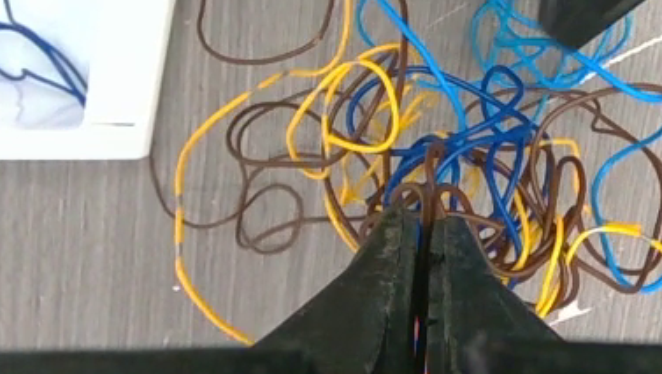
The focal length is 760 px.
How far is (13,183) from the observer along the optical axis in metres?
0.396

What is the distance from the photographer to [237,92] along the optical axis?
1.164ft

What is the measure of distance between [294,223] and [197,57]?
0.291 feet

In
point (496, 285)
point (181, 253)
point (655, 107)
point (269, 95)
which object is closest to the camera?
point (496, 285)

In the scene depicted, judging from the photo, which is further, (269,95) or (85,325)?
(85,325)

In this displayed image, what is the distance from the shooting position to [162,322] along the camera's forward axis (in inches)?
15.51

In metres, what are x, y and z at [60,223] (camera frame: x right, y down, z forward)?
(-0.131, 0.017, 0.395)

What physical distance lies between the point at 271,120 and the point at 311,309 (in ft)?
0.858

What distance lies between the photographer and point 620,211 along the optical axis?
0.323m

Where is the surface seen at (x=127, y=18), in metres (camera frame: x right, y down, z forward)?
(-0.081, -0.069, 0.316)

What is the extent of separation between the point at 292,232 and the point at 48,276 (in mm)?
131

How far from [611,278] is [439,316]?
265 mm

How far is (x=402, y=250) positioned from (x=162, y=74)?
23.8 cm

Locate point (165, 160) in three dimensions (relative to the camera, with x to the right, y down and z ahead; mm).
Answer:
(-77, -13, 372)

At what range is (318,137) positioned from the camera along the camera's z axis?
0.351 meters

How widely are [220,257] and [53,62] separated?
11.9 cm

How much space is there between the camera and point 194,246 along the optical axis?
38.0cm

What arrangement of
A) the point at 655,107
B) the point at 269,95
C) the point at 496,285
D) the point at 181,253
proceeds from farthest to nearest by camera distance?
the point at 181,253, the point at 269,95, the point at 655,107, the point at 496,285

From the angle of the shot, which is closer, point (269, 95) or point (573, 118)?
point (573, 118)

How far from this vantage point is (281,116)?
1.155 feet

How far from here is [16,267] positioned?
0.407 m

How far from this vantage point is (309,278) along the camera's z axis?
0.368 meters

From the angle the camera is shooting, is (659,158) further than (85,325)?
No
